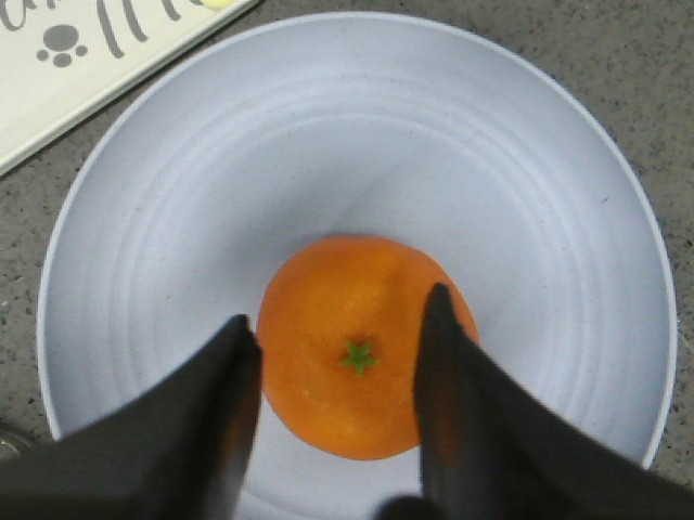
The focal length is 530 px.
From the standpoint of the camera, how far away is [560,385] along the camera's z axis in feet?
0.701

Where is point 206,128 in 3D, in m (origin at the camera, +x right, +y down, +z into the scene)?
(-0.057, -0.043, 0.214)

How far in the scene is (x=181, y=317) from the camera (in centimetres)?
21.5

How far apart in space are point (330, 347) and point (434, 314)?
47 mm

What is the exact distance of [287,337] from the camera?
162 mm

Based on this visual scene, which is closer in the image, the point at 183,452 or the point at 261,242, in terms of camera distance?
the point at 183,452

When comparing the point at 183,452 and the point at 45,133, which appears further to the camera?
the point at 45,133

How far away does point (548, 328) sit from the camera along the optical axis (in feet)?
0.722

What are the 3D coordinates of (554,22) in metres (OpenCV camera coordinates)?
(0.093, -0.096, 0.240)

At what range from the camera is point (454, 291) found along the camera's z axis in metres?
0.178

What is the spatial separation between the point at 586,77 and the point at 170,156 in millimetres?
181

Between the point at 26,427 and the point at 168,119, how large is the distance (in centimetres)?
13.3

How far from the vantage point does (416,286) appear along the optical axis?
0.165 meters

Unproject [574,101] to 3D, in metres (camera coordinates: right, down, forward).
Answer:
(0.085, -0.051, 0.201)

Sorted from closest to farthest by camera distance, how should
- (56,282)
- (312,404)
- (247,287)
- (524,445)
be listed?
(524,445) < (312,404) < (56,282) < (247,287)

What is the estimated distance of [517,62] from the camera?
20.3 cm

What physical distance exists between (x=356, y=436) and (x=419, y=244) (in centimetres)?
9.0

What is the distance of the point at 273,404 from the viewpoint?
0.563 feet

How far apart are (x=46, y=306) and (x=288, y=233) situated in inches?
3.62

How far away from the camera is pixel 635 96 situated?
0.236m

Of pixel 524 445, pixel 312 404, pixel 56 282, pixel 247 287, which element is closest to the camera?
pixel 524 445

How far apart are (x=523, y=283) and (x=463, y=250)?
28mm
